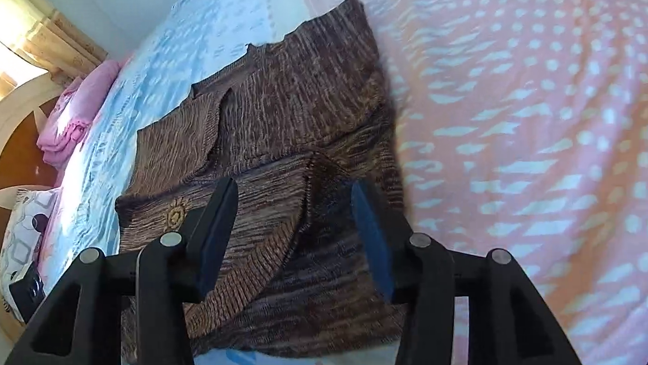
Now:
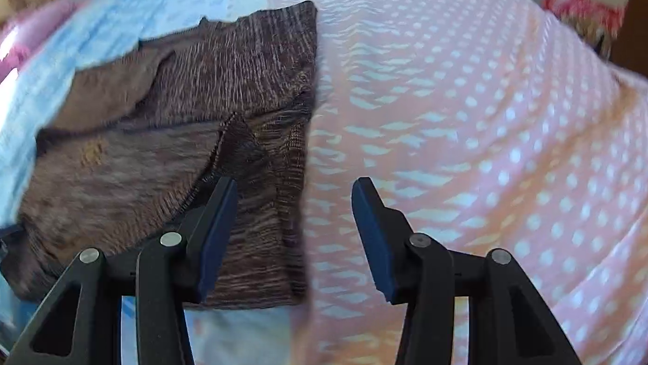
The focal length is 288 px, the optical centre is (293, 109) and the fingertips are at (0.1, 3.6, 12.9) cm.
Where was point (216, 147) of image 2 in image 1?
[305, 188]
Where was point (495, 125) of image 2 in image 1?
[582, 85]
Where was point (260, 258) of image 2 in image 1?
[376, 300]
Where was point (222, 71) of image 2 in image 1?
[286, 98]
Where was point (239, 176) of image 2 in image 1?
[334, 213]
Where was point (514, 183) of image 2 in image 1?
[614, 149]
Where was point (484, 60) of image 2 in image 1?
[549, 11]
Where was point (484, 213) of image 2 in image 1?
[590, 193]
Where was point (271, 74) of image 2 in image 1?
[338, 89]
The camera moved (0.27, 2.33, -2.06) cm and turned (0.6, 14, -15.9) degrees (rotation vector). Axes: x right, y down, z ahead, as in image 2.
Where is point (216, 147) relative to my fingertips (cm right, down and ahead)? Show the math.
Same point in image 1: (305, 188)
Lens distortion: small
With the camera's turn undone = (305, 188) rotated by (-0.6, -14, 15.9) degrees = (211, 184)
Parallax in y = 184 - 147 = 37 px
Pixels from centre = 184 - 109 = 75 px
Depth = (focal length * move down - pixels from centre * move ahead) / parallax = (288 * 2.33 - 75 * (-2.06)) / 37 = (671.04 - (-154.5)) / 37 = 825.54 / 37 = 22.3 cm
Right of the camera ≈ -6.2 cm
Down from the camera ≈ 3.1 cm
Offset = (right, down, depth) - fingertips = (-6.2, 3.1, 22.3) - (0.1, 3.6, 12.9) = (-6.3, -0.5, 9.4) cm
Would closing now pinch that exact spot? no
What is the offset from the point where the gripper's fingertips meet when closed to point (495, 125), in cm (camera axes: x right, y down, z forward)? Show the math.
Same point in image 1: (582, 85)
Lens distortion: too large to triangulate
Depth by eye ≈ 18.4 cm
Right of the camera ≈ 15.7 cm
Down from the camera ≈ 1.2 cm
Offset = (right, down, depth) - fingertips = (15.7, 1.2, 18.4) - (0.1, 3.6, 12.9) = (15.6, -2.4, 5.5) cm
Would closing now pinch that exact spot? no
